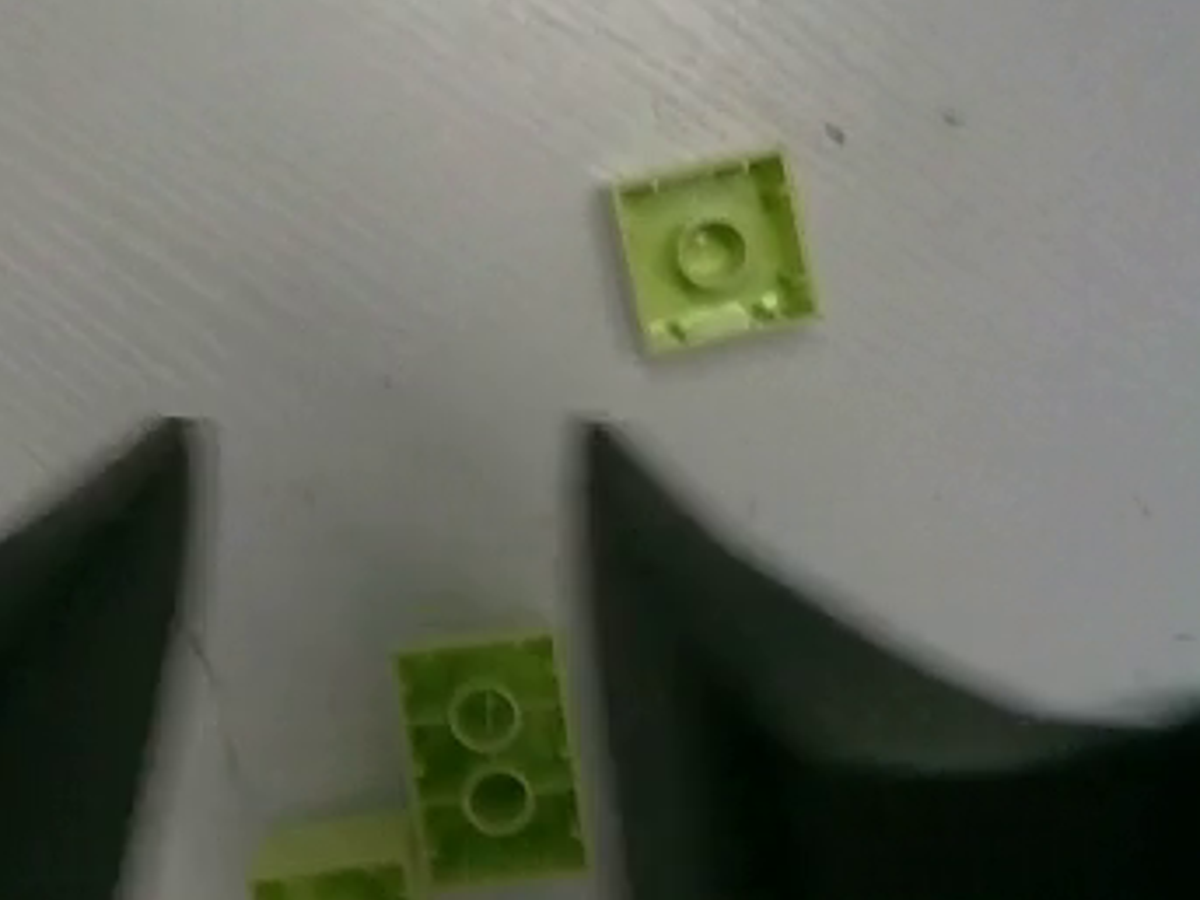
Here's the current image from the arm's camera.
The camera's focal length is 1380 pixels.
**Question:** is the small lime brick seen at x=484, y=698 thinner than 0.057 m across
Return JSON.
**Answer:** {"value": true}

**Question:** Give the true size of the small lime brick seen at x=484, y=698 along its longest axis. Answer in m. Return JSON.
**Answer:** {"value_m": 0.046}

